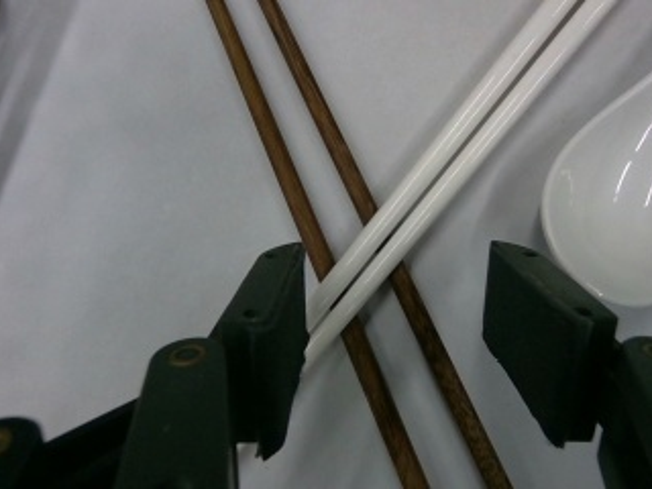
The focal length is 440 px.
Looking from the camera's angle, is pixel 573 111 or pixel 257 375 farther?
pixel 573 111

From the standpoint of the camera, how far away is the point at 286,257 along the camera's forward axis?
0.302 feet

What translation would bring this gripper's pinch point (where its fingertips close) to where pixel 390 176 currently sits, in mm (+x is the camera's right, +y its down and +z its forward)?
(0, -28, 17)

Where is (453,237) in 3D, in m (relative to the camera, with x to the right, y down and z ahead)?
(0.037, -0.002, 0.125)

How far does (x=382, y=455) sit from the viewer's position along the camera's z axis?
126 millimetres

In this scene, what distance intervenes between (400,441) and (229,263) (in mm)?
71

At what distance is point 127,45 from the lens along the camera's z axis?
0.143 meters

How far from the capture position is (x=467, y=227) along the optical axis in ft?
0.410

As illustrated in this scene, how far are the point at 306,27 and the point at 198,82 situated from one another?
37 millimetres

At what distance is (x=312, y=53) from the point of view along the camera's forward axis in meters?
0.134

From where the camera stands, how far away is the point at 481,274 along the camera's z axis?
12.4 centimetres

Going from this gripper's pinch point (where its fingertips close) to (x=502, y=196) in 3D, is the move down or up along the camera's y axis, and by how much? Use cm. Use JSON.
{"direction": "up", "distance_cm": 2.1}

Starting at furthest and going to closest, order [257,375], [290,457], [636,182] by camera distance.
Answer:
[290,457] → [636,182] → [257,375]

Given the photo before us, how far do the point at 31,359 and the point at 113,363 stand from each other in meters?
0.027

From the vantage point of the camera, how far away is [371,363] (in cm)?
12.6

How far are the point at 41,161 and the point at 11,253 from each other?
30 mm

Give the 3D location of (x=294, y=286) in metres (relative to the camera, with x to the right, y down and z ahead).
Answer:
(-0.006, 0.008, 0.086)

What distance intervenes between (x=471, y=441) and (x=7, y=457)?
107 mm

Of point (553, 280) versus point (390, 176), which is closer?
point (553, 280)

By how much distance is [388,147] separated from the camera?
0.129 meters

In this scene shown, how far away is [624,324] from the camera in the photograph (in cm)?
11.8

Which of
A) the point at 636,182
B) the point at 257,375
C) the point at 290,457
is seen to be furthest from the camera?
the point at 290,457

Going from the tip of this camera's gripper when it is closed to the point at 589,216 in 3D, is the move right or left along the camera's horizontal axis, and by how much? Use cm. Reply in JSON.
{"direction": "right", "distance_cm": 4.7}

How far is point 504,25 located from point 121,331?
5.77 inches

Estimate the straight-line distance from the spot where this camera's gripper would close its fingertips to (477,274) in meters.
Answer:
0.028

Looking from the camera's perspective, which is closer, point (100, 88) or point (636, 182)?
point (636, 182)

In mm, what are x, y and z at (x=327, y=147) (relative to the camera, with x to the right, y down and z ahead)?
(1, -29, 131)
